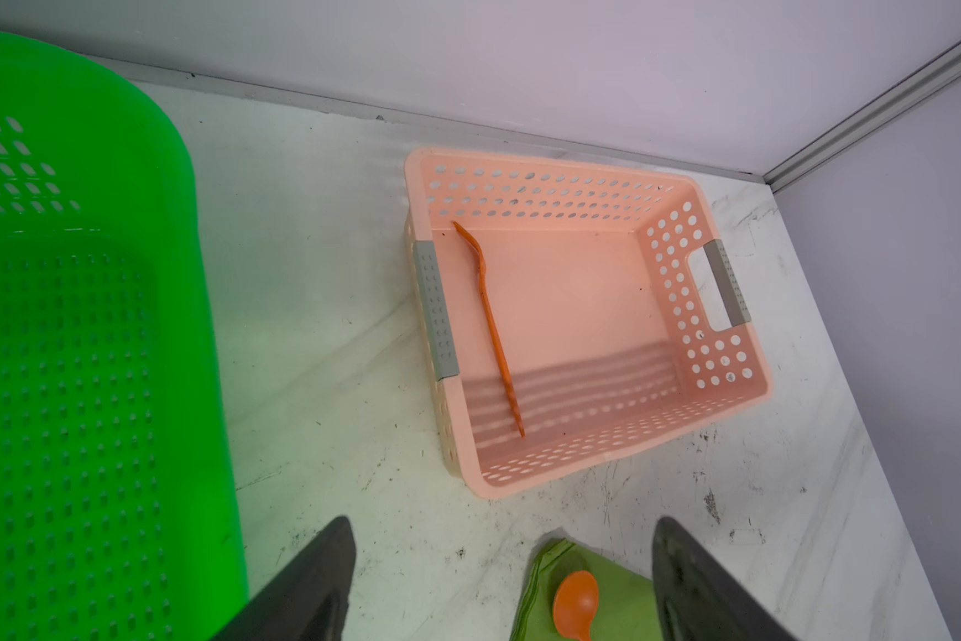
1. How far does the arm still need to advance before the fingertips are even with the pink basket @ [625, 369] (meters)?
Approx. 0.249 m.
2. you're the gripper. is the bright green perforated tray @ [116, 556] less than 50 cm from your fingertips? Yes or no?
yes
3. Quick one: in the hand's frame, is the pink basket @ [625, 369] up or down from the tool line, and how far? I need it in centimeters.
You'd move 11.2 cm down.
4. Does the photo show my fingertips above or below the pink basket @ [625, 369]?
In the photo, the fingertips are below the pink basket @ [625, 369].
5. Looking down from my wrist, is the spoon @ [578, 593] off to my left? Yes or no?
no
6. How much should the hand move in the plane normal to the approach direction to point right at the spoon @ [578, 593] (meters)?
Go 0.053 m to the right and 0.193 m down.
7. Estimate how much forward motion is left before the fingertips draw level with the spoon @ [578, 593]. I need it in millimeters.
The spoon @ [578, 593]: 98 mm.
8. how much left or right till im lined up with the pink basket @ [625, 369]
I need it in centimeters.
12.1 cm to the right, roughly.
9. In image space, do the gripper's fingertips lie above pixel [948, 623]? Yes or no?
Yes.
